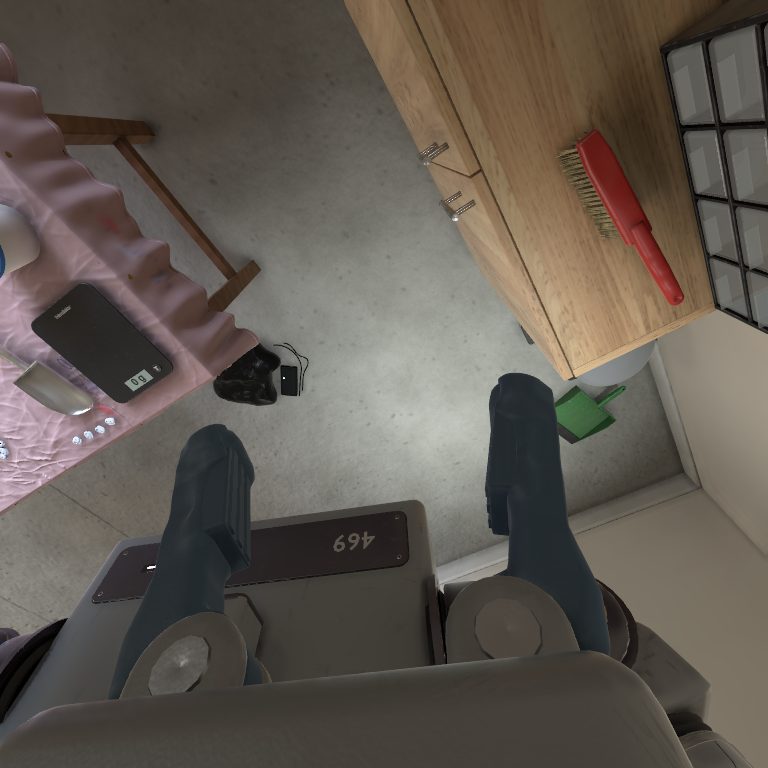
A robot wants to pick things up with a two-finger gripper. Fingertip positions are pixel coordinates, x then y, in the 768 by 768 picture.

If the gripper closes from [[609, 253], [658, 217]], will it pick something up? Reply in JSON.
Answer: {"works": true}

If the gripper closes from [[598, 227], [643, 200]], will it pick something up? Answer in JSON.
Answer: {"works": true}

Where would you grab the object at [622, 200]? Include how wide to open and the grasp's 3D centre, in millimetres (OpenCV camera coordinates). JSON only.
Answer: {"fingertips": [[607, 238], [646, 210]], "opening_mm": 57, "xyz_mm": [341, -224, 567]}

